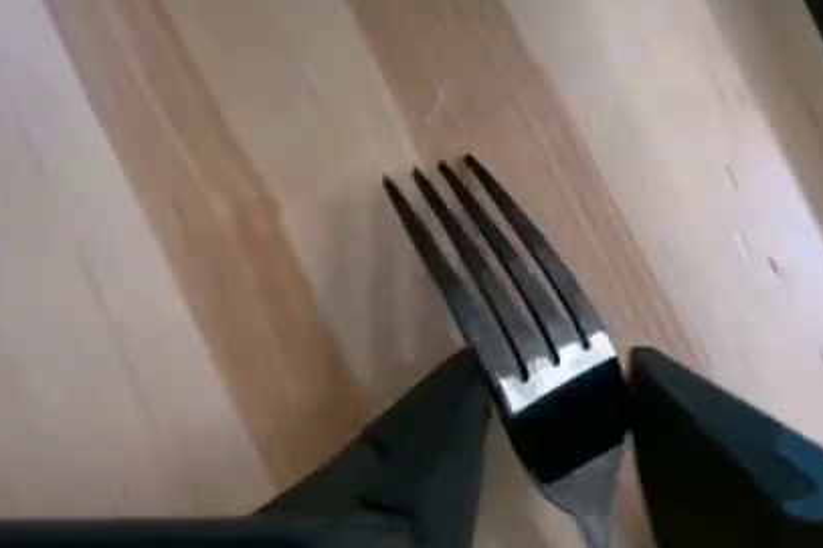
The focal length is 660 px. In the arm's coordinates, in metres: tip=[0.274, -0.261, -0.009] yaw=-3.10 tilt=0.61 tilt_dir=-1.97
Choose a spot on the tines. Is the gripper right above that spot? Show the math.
Tines: at (522, 296)
Where the gripper would land: (555, 378)
Error right in the picture ≈ -0.010 m
Error up in the picture ≈ 0.011 m
Picture right, in the arm's axes = (cos(yaw), sin(yaw)) = (cos(-3.10), sin(-3.10)) = (-0.999, -0.042)
Picture up, in the arm's axes = (-sin(yaw), cos(yaw)) = (0.042, -0.999)
Move = error right × picture right + error up × picture up = -0.010 × (-0.999, -0.042) + 0.011 × (0.042, -0.999) = (0.010, -0.011) m
Goal = tip + move = (0.274, -0.261) + (0.010, -0.011) = (0.284, -0.272) m
Distance to move = √(0.010² + (-0.011)²) = 0.015 m
Lined up (within 0.02 m)? 0.015 < 0.02, so yes
